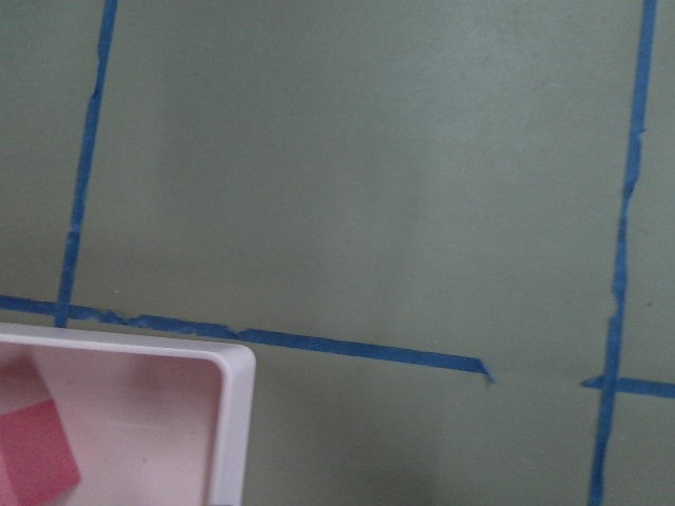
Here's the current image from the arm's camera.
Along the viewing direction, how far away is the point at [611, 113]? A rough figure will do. 35 cm
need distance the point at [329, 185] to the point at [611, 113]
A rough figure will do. 21 cm
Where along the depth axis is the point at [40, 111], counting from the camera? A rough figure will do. 37 cm
